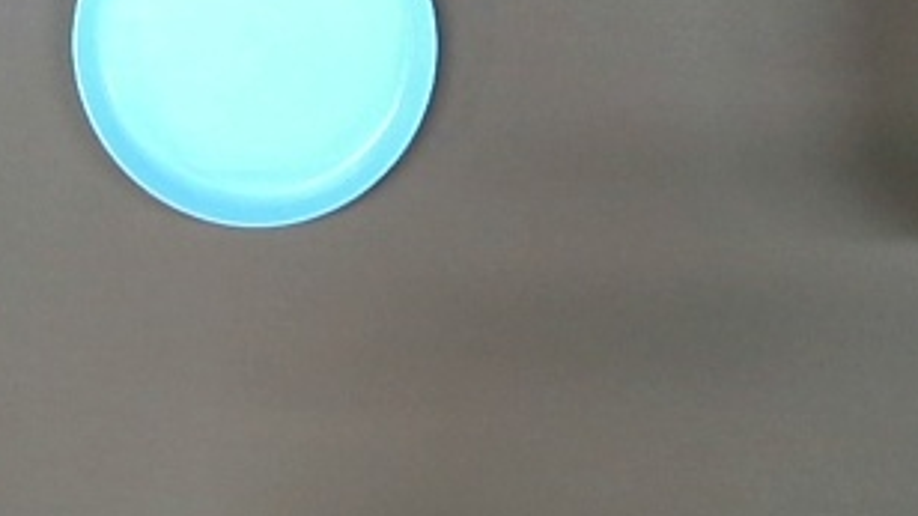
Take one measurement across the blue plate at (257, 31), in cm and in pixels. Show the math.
Real size ~ 18.4 cm
Opposite edges: (76, 44), (436, 44)
Apparent size = 436 - 76 = 360 px
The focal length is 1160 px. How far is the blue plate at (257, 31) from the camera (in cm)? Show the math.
Distance = focal length * real size / apparent size = 1160 * 18.4 / 360 = 59.3 cm
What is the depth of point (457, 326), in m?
0.629
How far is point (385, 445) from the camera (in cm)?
64.0
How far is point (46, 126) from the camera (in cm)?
61.1
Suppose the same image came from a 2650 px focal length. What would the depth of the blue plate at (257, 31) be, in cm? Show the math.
Distance = focal length * real size / apparent size = 2650 * 18.4 / 360 = 135.4 cm
